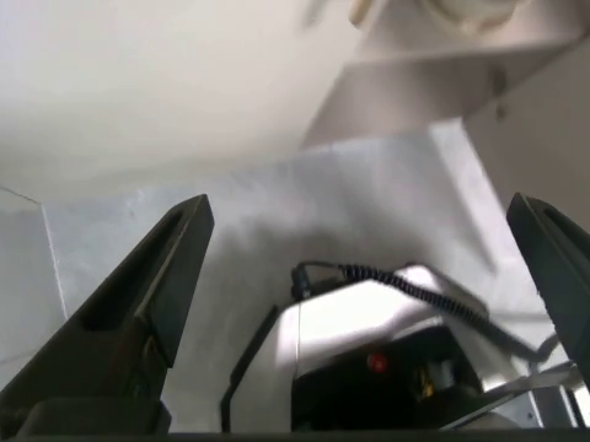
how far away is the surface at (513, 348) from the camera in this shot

About 63.1 cm from the camera.

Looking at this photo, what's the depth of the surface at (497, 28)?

It's about 49.2 cm away.

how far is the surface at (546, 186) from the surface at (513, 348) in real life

28.8 cm

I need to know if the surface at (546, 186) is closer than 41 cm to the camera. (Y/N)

N.

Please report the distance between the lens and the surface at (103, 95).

About 33.4 cm from the camera.

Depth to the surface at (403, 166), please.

88.0 cm.

